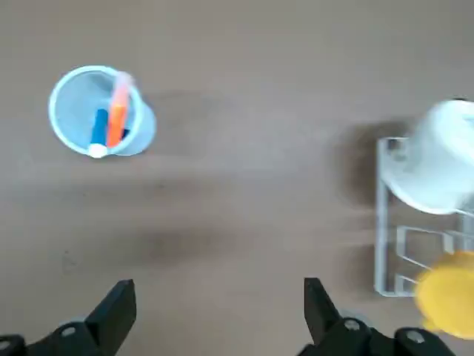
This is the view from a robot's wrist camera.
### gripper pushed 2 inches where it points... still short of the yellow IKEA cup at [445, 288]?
yes

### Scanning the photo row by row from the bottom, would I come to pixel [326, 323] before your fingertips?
yes

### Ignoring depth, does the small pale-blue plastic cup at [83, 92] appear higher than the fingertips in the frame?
yes

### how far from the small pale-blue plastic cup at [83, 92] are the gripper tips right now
10.6 inches

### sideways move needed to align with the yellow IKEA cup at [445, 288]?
8.2 inches to the right

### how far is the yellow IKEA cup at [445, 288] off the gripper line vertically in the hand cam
2.6 inches down

